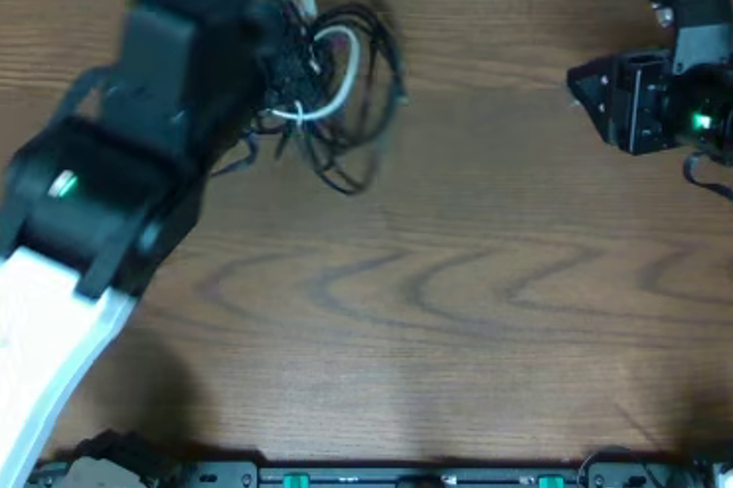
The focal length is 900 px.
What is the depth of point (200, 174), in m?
0.46
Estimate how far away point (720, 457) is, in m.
0.69
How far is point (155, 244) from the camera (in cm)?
44.1
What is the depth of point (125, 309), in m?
0.45
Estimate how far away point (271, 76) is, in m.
0.58
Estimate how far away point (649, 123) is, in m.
0.63
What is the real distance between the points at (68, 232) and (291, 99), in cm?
20.0
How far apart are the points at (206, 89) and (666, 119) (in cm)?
33.1
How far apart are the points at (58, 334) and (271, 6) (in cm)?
24.3
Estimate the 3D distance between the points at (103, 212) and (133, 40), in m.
0.09
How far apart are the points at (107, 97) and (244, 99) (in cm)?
9.1
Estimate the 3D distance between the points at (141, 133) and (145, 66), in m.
0.04
